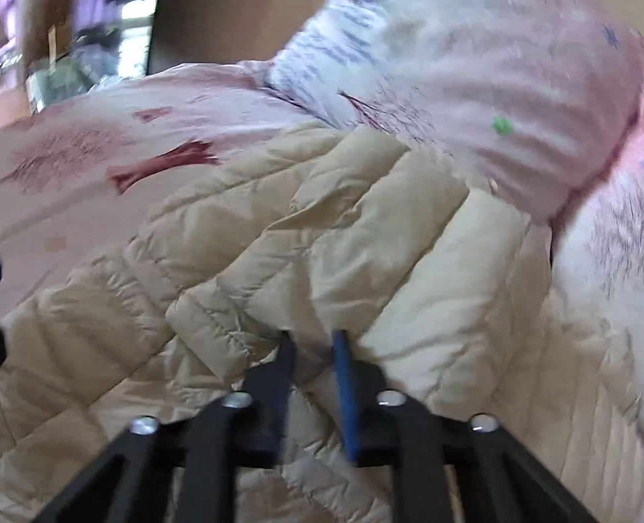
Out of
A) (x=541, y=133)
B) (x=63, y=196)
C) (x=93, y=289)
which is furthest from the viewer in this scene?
(x=541, y=133)

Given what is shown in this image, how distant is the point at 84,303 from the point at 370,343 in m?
0.141

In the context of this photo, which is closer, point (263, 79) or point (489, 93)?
point (489, 93)

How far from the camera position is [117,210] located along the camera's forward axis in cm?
18.9

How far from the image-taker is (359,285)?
14.3 cm

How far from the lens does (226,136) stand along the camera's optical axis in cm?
29.3

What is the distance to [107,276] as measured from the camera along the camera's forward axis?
0.129 meters

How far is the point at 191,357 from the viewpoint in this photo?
0.418 ft

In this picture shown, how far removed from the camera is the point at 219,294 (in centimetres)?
13.2

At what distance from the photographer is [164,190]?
21.8 centimetres

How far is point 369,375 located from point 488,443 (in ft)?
0.143

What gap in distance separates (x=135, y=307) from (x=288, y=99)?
1.160ft

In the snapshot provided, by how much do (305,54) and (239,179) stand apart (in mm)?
282

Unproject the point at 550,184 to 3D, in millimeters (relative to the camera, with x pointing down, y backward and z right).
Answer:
(-86, -260, 251)

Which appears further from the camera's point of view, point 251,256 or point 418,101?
point 418,101

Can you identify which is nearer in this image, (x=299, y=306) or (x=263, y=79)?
(x=299, y=306)

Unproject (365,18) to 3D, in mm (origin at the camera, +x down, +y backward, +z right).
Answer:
(-296, -285, 55)

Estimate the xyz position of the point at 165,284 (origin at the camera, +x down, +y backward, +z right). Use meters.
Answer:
(0.011, -0.135, -0.076)

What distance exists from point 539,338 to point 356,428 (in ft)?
0.806

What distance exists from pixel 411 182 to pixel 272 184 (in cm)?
8.0

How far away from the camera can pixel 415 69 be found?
0.896 feet

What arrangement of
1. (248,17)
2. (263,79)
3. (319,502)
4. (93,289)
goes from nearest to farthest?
(319,502), (93,289), (263,79), (248,17)

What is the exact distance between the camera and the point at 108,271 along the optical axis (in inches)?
5.16
